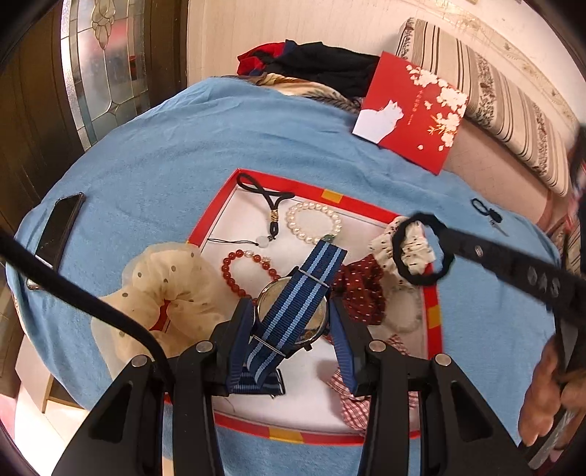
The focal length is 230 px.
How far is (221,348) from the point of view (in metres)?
0.075

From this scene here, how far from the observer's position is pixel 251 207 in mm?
266

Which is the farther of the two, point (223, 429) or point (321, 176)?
point (321, 176)

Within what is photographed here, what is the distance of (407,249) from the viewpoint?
232mm

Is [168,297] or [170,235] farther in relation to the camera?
[170,235]

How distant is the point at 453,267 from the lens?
0.278 metres

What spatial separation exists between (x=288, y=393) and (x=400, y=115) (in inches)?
21.28

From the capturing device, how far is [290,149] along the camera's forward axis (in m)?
0.361

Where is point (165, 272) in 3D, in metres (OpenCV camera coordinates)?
(-0.091, 0.020, 0.144)

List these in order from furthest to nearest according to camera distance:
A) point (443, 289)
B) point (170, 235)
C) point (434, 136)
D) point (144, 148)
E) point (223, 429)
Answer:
point (434, 136), point (144, 148), point (443, 289), point (170, 235), point (223, 429)

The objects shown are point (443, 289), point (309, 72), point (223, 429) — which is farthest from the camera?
point (309, 72)

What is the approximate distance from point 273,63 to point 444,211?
26.49 inches

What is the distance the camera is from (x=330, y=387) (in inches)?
6.34

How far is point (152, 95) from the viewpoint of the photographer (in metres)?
0.668

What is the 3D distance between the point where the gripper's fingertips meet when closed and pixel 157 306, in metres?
0.094

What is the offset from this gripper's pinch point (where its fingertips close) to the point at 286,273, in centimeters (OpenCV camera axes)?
(-0.5, -0.7, 9.1)

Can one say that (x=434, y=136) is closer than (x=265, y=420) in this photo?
No

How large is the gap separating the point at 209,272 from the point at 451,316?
28.8 centimetres

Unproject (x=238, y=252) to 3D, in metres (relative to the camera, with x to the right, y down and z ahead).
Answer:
(-0.053, 0.007, 0.221)

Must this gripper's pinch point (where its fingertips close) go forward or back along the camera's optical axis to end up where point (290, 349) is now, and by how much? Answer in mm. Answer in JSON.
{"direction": "back", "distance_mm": 25}

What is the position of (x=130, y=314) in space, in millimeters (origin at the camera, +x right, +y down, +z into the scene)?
(-103, 44, 112)

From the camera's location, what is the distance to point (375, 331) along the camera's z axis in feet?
0.653

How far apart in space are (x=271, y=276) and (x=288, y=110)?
42.5cm

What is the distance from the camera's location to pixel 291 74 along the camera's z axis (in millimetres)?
545

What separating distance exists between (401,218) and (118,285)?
33.1 centimetres

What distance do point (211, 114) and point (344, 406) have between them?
21.80 inches

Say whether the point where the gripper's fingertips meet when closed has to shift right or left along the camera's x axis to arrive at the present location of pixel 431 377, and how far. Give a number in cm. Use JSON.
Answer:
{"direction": "right", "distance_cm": 4.9}
